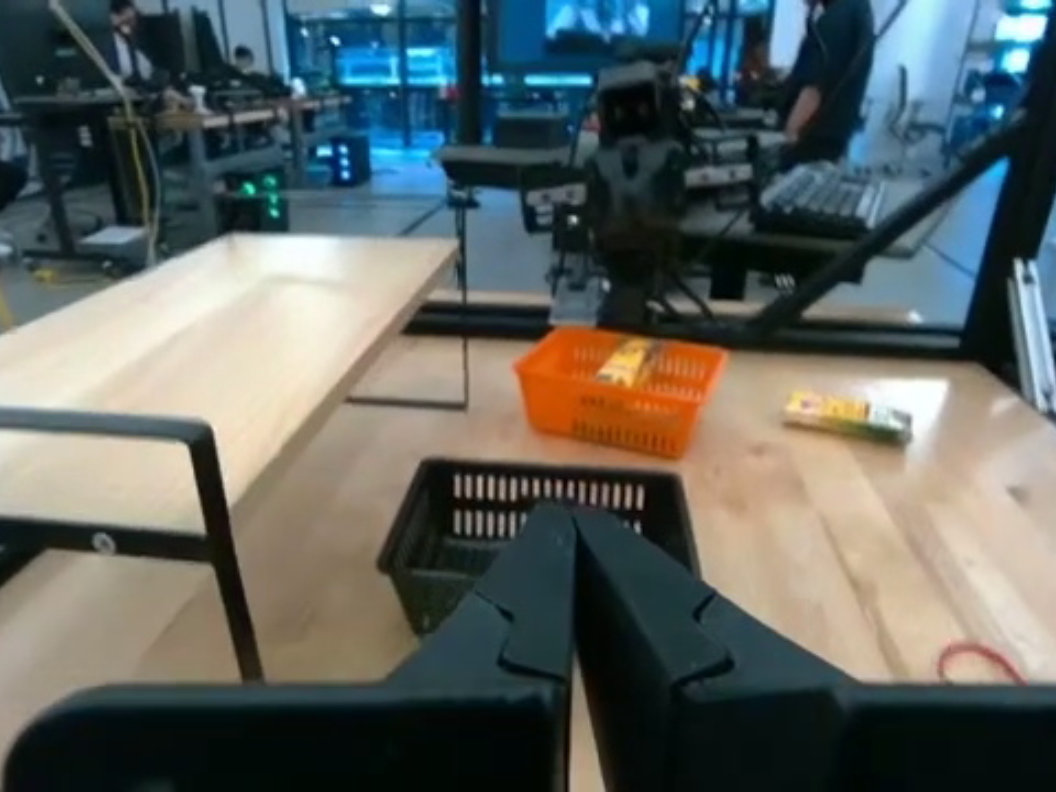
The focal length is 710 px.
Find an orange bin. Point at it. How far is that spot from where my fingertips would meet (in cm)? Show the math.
Where the fingertips would meet: at (564, 527), depth ~ 11.0 cm
Orange bin: at (641, 419), depth ~ 55.9 cm
Ahead = object depth - fingertip depth = 55.9 - 11.0 = 44.9 cm
Right of the fingertips ~ 10.2 cm
Down from the fingertips ~ -0.7 cm
Straight-line distance = sqrt(ahead**2 + right**2 + down**2) = sqrt(44.9**2 + 10.2**2 + (-0.7)**2) = 46.0 cm
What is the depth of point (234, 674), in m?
0.368
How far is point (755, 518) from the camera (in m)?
0.488
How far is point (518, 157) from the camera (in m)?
1.200
